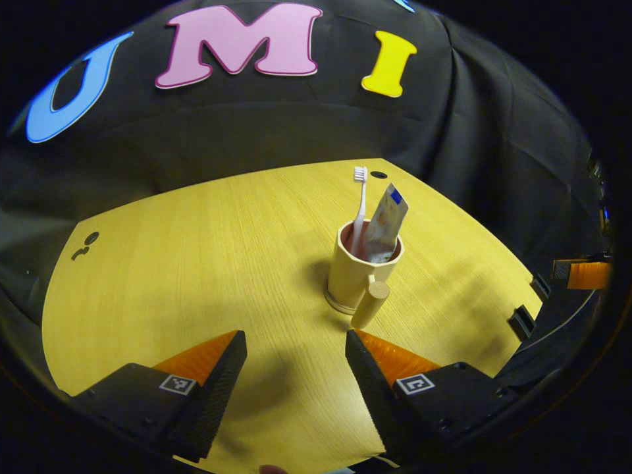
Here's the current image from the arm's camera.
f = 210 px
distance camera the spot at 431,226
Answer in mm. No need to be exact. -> 427 millimetres.
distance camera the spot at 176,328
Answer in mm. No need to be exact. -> 215 millimetres.
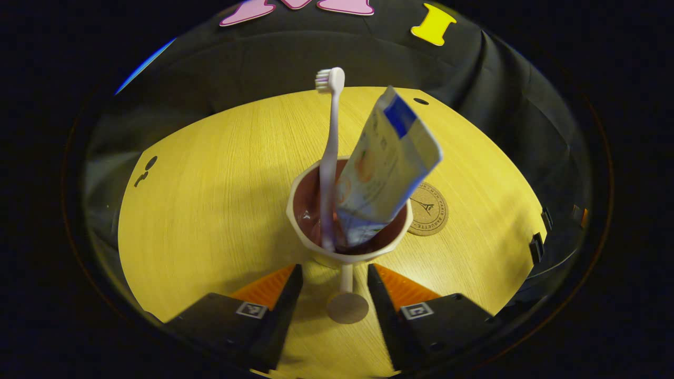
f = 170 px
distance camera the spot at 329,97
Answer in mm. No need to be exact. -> 379 millimetres.
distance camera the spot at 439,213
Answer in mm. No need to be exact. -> 208 millimetres.
